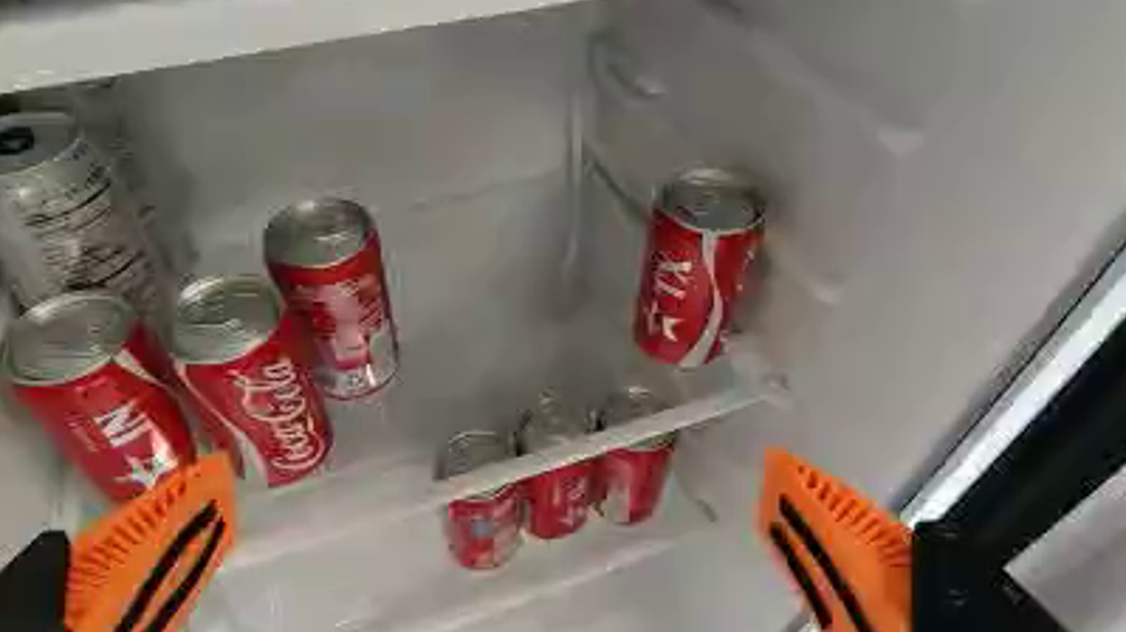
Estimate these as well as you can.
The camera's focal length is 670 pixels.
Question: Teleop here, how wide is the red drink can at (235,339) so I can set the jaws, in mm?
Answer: 48 millimeters

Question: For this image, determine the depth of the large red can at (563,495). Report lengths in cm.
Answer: 46.1 centimeters

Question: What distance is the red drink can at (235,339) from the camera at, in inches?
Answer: 11.2 inches

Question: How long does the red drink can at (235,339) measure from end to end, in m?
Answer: 0.107 meters

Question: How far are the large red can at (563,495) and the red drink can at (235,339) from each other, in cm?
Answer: 26.0 centimeters

